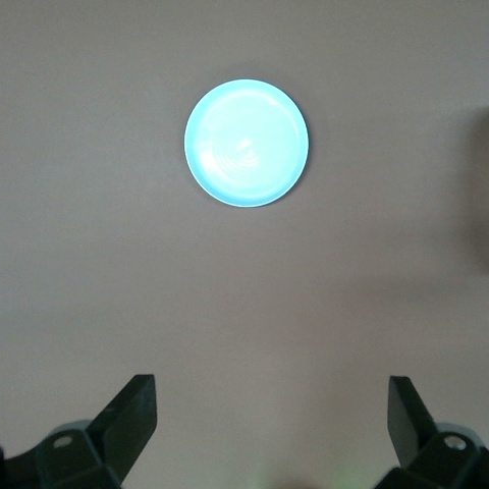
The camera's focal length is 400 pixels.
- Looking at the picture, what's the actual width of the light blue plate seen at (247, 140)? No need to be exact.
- about 18 centimeters
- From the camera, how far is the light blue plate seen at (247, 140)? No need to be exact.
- about 60 centimeters
